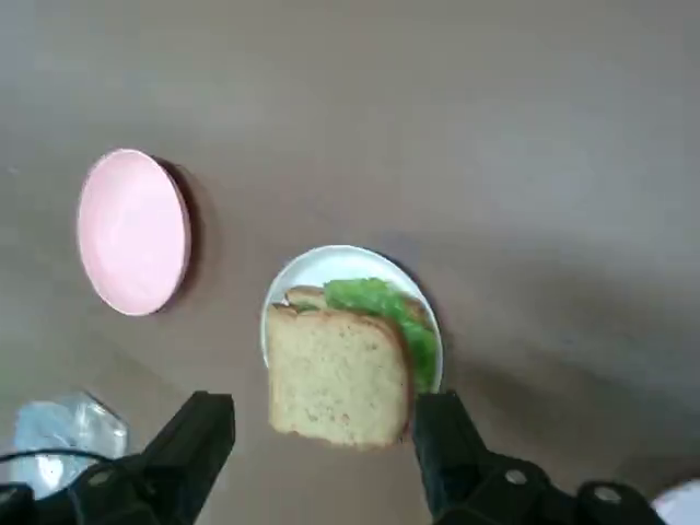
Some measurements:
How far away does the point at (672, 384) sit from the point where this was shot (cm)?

Around 28.8 centimetres

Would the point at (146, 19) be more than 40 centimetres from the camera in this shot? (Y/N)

Y

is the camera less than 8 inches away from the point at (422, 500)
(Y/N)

N

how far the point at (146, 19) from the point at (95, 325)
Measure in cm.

Around 41.0 centimetres

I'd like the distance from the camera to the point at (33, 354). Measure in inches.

Around 27.0 inches

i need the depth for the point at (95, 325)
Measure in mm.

Around 599 millimetres

